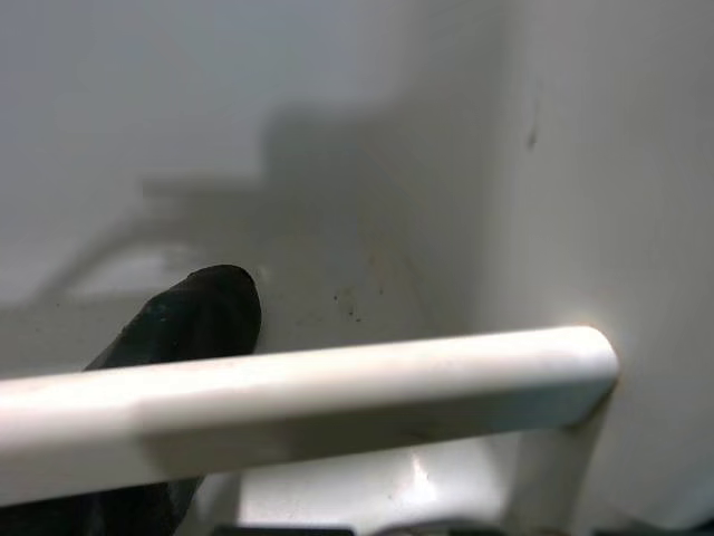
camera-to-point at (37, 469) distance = 78 millimeters.
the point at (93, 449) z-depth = 77 millimeters.
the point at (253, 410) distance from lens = 76 millimeters.
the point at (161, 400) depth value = 76 millimeters.
